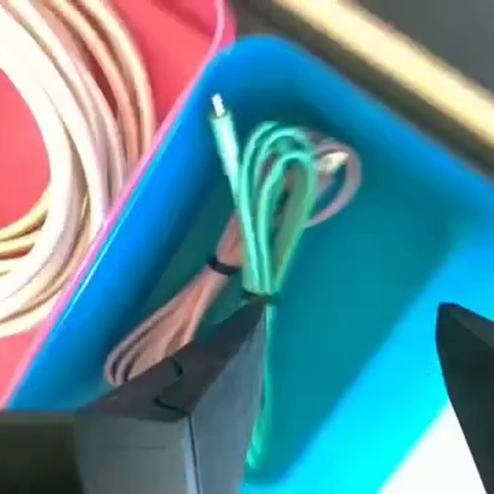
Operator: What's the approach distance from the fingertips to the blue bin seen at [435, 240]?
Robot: 9.6 centimetres
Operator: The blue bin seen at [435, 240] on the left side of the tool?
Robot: no
